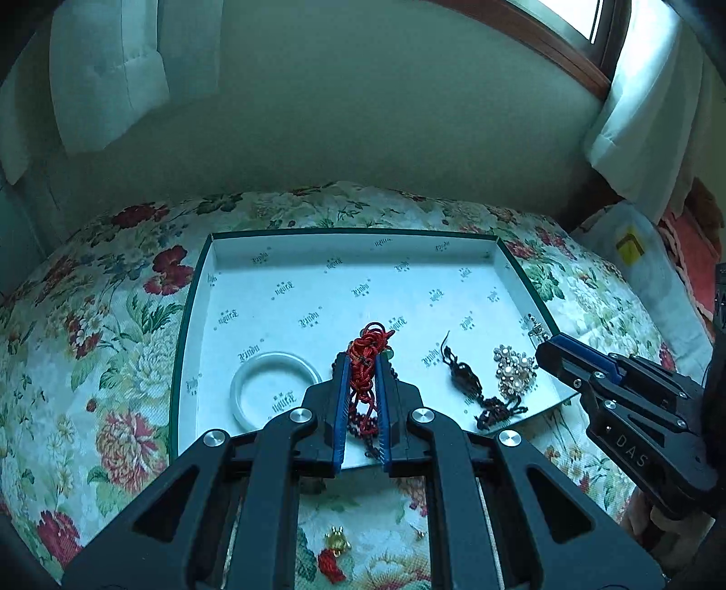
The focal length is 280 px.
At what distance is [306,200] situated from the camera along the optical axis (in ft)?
1.201

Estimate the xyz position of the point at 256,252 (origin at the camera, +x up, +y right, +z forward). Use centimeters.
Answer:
(4.1, -10.7, 26.6)

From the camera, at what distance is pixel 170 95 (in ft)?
0.676

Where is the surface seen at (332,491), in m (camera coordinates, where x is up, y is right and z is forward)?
(-0.132, -0.020, 0.151)

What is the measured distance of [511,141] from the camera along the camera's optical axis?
0.457 meters

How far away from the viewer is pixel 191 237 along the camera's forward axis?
30.9 cm

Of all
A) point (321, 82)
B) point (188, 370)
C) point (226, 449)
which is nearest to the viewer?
point (226, 449)

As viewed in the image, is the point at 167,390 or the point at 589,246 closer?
the point at 167,390

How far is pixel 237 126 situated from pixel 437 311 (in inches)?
15.34

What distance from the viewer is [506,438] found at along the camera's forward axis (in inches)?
2.53

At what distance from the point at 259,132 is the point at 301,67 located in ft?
0.402

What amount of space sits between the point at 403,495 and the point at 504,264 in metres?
0.272

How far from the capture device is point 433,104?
1.267 feet

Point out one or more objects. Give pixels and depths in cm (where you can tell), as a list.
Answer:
- floral bedspread (113, 363)
- red knotted cord charm (369, 363)
- shallow box tray (354, 233): 27.8 cm

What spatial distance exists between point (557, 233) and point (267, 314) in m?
0.581

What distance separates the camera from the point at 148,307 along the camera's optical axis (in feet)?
0.704

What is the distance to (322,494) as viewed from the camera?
149 millimetres
